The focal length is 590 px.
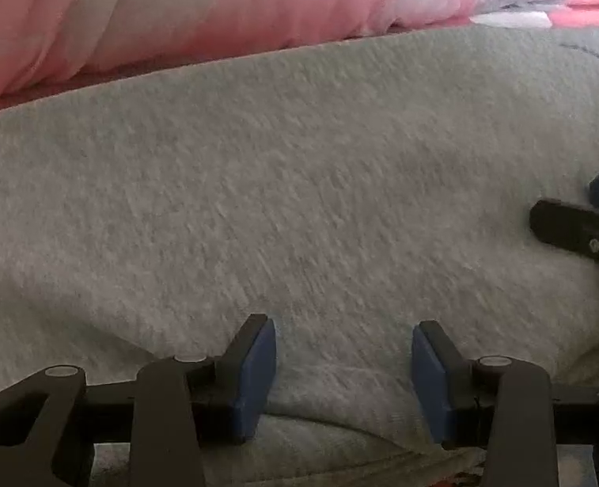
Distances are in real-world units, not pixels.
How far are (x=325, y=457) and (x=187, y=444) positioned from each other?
0.058m

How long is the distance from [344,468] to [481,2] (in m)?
0.437

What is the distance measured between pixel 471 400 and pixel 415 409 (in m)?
0.039

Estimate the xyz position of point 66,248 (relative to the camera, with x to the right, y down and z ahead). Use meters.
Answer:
(-0.077, 0.002, 0.185)

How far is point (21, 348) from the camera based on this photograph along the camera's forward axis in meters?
0.155

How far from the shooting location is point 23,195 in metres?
0.203

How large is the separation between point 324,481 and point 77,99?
0.623ft

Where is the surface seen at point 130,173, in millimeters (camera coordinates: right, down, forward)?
(-64, -26, 216)

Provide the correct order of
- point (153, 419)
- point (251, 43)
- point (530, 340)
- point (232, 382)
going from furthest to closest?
1. point (251, 43)
2. point (530, 340)
3. point (232, 382)
4. point (153, 419)

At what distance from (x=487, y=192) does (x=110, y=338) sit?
0.148m

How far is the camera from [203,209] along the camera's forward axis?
0.205m

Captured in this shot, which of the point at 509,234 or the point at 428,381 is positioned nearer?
the point at 428,381

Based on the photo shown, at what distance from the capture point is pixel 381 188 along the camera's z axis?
21.6cm

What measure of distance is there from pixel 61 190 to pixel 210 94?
7.8 centimetres

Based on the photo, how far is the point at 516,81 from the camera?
0.280 m

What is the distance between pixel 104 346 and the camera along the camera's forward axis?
15.2 cm

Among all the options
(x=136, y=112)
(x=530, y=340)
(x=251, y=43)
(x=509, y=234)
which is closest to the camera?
(x=530, y=340)

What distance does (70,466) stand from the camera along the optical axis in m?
0.080

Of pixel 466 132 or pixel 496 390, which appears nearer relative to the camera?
pixel 496 390

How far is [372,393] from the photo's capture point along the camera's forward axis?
0.465ft

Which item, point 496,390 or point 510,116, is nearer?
point 496,390

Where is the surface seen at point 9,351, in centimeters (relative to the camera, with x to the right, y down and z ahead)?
(-8.4, 3.2, 15.4)

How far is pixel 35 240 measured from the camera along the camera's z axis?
0.185 m
